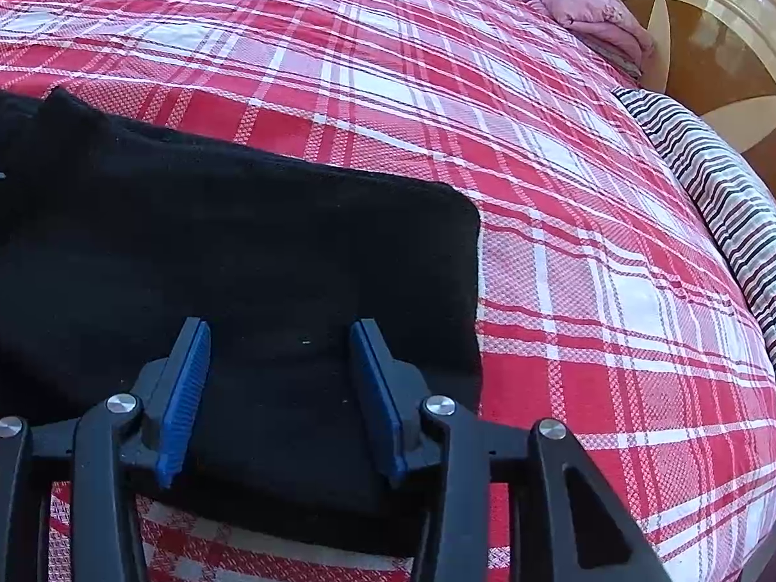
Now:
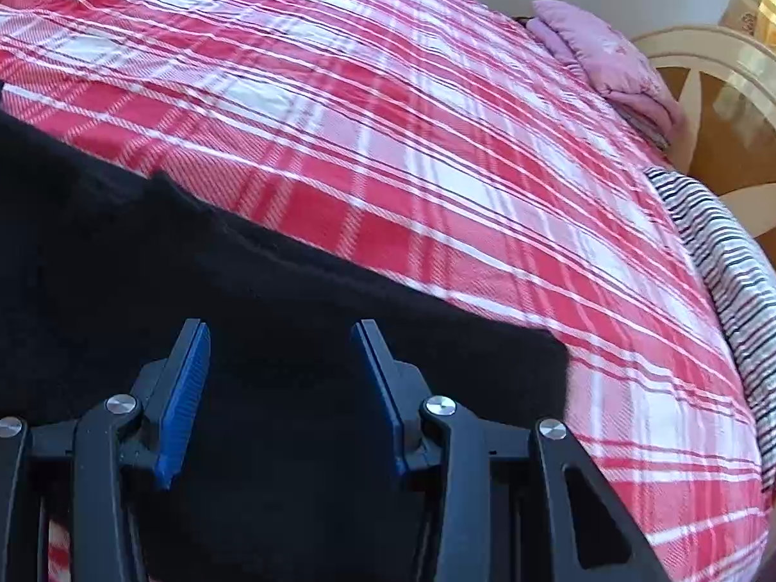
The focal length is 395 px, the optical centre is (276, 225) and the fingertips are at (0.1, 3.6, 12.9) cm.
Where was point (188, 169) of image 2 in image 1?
[100, 94]
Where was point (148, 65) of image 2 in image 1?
[80, 26]
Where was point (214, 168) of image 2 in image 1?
[122, 90]
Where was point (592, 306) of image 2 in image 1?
[534, 189]
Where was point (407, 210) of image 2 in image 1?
[310, 106]
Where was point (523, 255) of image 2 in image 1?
[446, 141]
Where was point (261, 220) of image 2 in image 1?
[163, 124]
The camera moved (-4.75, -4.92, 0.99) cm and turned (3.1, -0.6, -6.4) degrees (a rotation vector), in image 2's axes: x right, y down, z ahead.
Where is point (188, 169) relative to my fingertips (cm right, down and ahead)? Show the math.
In image 1: (100, 94)
Lens distortion: too large to triangulate
Depth ≈ 20.5 cm
Right of the camera ≈ -4.7 cm
Down from the camera ≈ -3.0 cm
Offset = (right, down, depth) − fingertips = (-4.7, -3.0, 20.5) − (0.1, 3.6, 12.9) = (-4.8, -6.6, 7.6) cm
Between the fingers? no
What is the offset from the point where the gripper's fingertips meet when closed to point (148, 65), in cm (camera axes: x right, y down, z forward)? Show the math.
In image 1: (80, 26)
Lens distortion: too large to triangulate
Depth ≈ 28.7 cm
Right of the camera ≈ -10.3 cm
Down from the camera ≈ -12.8 cm
Offset = (right, down, depth) − fingertips = (-10.3, -12.8, 28.7) − (0.1, 3.6, 12.9) = (-10.4, -16.4, 15.8) cm
Between the fingers? no
